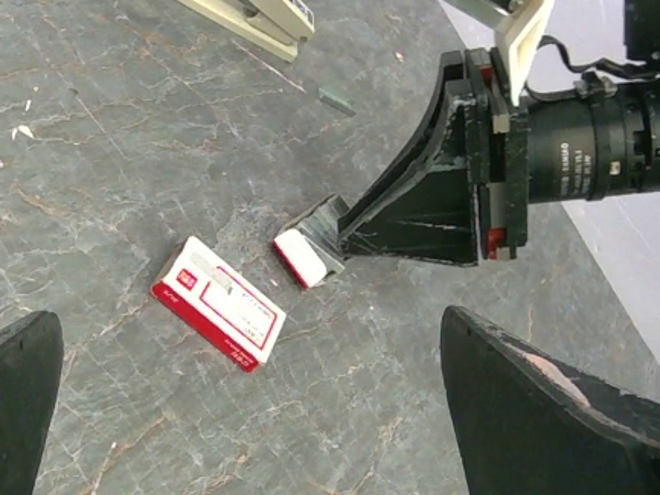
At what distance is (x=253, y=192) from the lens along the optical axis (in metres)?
0.41

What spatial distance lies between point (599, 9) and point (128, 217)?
61.3 centimetres

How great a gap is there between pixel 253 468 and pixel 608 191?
22.2cm

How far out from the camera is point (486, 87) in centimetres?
33.1

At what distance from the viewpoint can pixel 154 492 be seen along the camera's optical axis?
0.899 ft

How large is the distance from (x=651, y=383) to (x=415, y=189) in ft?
1.46

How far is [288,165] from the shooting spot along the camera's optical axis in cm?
44.9

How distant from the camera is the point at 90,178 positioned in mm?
329

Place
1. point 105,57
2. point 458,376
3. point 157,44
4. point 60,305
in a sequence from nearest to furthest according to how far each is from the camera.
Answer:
point 458,376 → point 60,305 → point 105,57 → point 157,44

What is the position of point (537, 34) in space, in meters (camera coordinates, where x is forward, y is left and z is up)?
(0.308, -0.092, 0.096)

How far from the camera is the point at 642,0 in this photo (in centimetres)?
31.6

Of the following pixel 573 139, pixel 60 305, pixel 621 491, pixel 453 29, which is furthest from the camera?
pixel 453 29

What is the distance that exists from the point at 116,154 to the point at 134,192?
0.96 inches

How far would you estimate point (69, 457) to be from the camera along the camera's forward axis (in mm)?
256

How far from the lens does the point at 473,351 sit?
0.13 metres

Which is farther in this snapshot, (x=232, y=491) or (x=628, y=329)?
(x=628, y=329)

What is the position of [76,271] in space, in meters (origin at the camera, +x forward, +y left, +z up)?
(0.298, 0.119, -0.011)

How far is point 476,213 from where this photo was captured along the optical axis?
0.35m

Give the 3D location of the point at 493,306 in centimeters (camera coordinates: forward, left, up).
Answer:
(54.0, -12.7, -4.7)

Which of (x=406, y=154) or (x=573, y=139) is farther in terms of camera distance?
(x=406, y=154)

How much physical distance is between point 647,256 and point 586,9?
0.28 m

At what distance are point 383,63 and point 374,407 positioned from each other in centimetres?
35.4

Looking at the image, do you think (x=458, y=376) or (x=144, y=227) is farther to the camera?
(x=144, y=227)
